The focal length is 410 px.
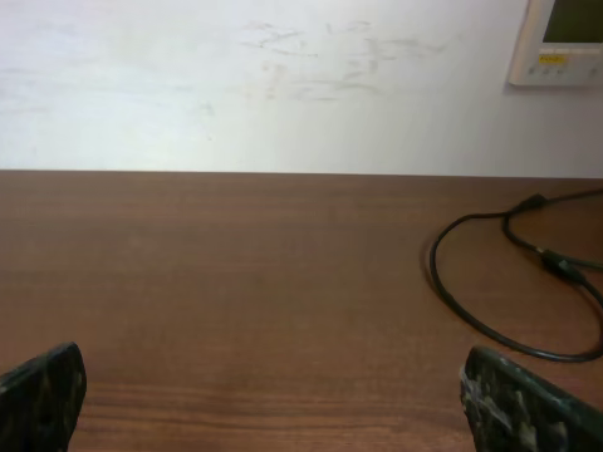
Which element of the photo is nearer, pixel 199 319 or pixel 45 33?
pixel 199 319

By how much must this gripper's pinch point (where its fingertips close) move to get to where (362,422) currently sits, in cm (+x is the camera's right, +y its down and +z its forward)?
(4.6, 9.5, 17.7)

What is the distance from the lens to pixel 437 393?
29.6cm

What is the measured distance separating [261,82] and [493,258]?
0.36 meters

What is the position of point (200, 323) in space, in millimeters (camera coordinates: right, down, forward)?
(-86, 82, 340)

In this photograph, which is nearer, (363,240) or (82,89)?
(363,240)

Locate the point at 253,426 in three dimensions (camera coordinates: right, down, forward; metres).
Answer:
(-0.032, 0.130, 0.262)

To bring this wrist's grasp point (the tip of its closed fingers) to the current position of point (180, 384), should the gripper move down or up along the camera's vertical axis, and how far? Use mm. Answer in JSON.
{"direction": "down", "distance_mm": 79}

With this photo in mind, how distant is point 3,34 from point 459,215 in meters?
0.64

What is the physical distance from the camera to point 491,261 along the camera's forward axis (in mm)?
446

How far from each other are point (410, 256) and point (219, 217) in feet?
0.74

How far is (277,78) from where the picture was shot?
553 millimetres

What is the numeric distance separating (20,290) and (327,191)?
1.254 feet

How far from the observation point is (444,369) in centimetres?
31.4

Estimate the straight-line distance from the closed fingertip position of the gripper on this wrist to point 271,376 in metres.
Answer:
0.22

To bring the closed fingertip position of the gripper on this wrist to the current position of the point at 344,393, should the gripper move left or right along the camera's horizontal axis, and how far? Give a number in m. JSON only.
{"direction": "right", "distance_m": 0.037}

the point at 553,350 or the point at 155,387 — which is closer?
the point at 155,387

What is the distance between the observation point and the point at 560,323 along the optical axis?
1.206 ft

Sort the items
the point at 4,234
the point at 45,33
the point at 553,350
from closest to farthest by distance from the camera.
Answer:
the point at 553,350, the point at 4,234, the point at 45,33

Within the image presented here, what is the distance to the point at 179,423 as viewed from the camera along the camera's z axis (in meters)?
0.26

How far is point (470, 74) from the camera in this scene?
569 millimetres

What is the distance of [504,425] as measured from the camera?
0.284 feet

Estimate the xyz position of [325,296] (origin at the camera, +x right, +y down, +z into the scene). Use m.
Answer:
(0.022, 0.066, 0.380)

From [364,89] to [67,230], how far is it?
42.3cm

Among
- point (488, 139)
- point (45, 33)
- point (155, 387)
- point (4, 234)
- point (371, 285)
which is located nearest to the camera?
point (155, 387)

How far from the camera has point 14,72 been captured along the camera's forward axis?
0.52m

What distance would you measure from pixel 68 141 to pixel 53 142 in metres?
0.02
